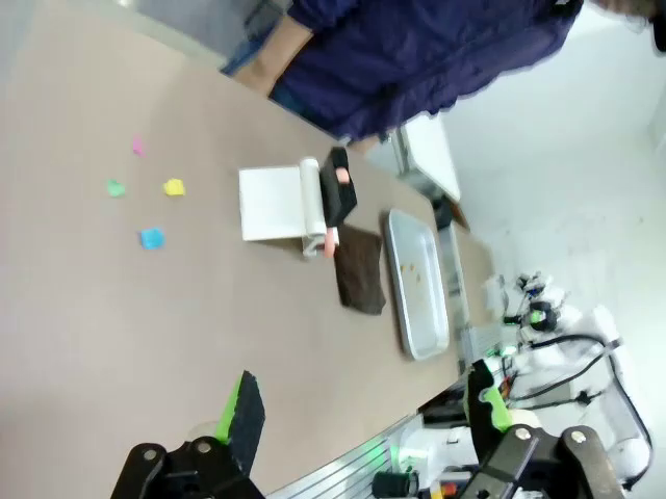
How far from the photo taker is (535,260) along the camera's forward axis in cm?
347.5

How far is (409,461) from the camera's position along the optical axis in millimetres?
933

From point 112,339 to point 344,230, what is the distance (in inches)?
18.61

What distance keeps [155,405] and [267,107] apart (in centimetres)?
48.7

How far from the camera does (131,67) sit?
1.241 ft

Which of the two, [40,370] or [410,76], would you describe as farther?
[410,76]

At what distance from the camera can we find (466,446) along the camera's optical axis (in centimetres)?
88.0

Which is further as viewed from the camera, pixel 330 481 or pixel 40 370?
pixel 330 481

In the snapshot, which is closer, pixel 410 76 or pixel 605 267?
pixel 410 76

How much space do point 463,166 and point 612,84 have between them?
192.1 centimetres

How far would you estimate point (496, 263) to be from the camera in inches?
147.29

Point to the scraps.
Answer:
(152, 239)

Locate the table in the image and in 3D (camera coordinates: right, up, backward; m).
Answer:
[114, 334], at (-0.209, -0.076, -0.313)

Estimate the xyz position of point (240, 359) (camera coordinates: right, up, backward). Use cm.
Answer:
(-11.3, -12.7, -43.9)

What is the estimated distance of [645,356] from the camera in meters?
2.61

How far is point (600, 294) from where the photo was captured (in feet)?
9.86

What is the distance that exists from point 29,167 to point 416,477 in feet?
3.50

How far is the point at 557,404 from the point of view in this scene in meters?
2.15

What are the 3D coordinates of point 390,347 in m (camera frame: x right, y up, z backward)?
(0.120, -0.194, -0.769)
